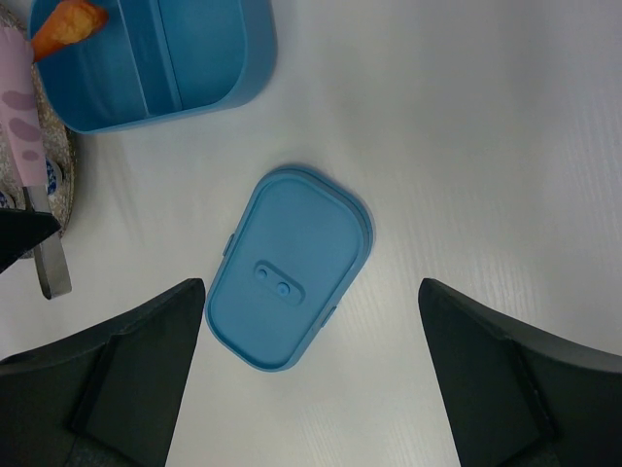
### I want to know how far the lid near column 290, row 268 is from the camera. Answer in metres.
0.301 metres

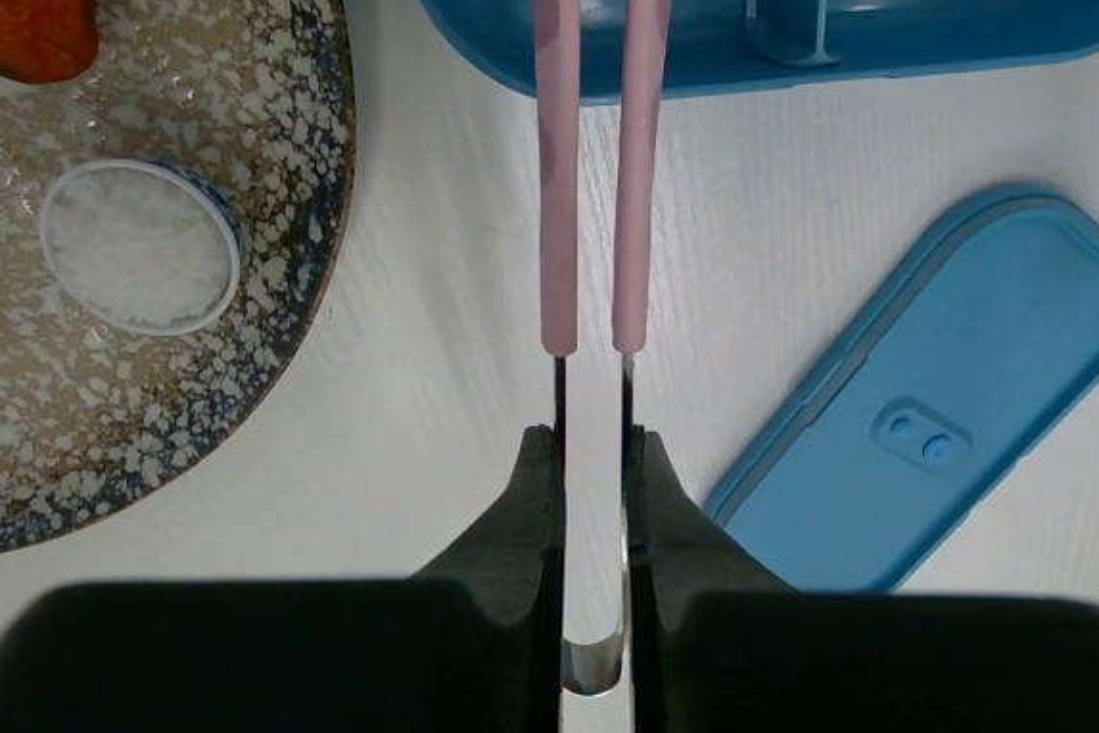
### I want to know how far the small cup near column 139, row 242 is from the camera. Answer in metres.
0.162 metres

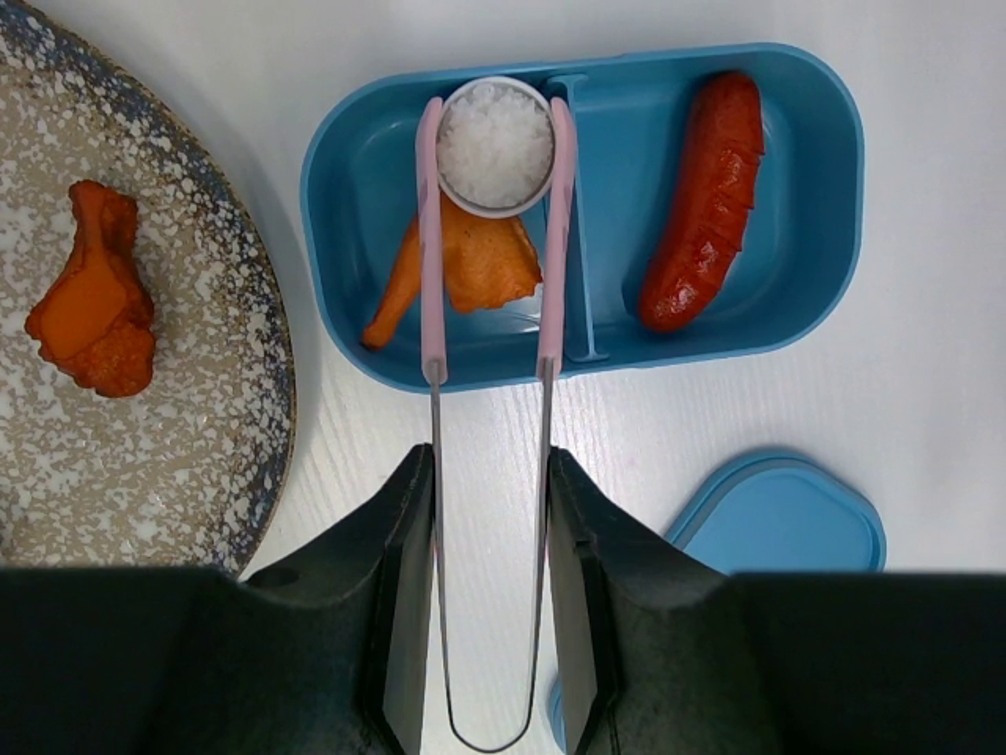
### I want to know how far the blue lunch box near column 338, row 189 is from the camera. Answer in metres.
0.224 metres

